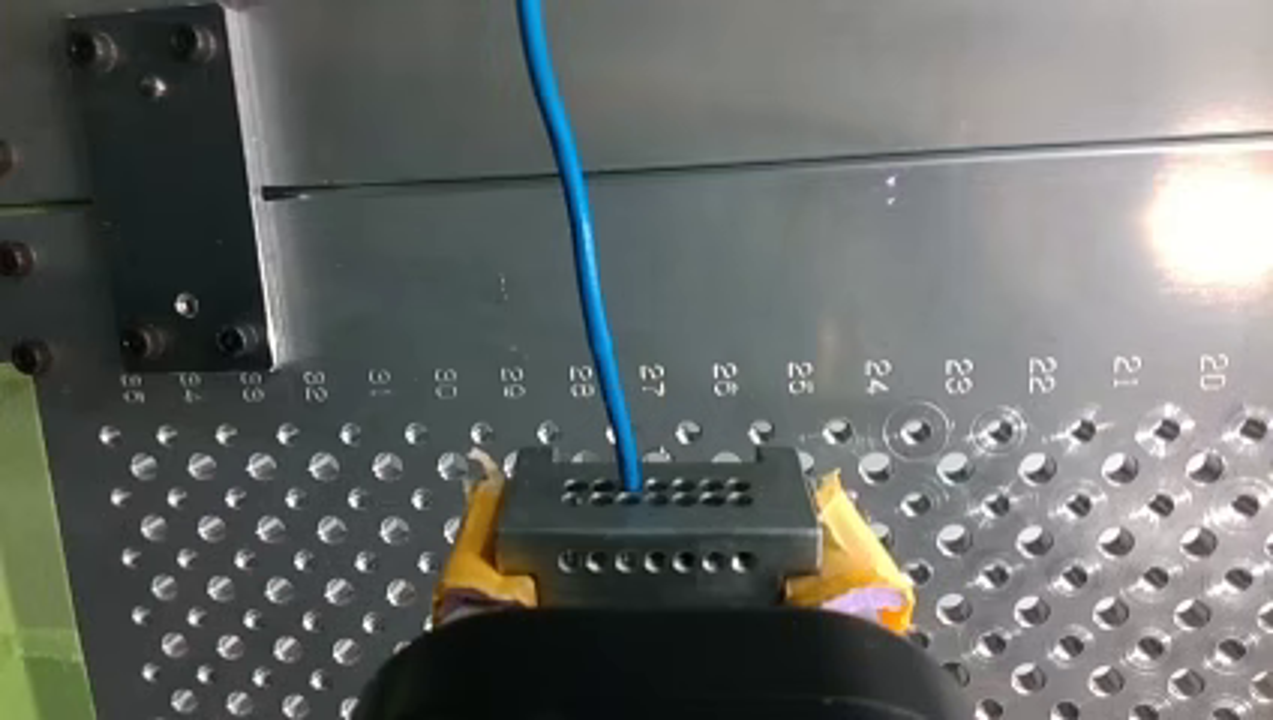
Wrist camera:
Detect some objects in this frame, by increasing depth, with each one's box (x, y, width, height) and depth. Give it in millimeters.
1. black metal plate: [66, 6, 207, 366]; 248 mm
2. green tape: [0, 366, 96, 354]; 305 mm

